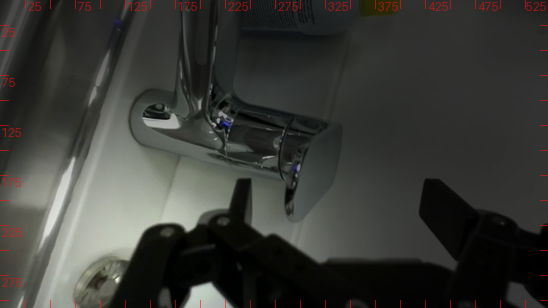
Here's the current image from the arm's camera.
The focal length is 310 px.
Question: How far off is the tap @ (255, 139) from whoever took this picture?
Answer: It's about 23.3cm away.

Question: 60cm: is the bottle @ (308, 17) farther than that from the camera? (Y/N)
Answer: N

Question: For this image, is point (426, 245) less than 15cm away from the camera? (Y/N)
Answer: N

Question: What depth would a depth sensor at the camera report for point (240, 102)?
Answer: 24.8cm from the camera.

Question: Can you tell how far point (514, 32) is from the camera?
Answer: Depth: 25.5cm.

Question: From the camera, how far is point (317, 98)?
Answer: It's roughly 30.2cm from the lens.

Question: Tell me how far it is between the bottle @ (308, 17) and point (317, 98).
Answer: I get 7.4cm.

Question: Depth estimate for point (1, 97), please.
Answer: Around 28.4cm.

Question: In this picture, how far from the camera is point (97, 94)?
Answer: It's 26.9cm away.

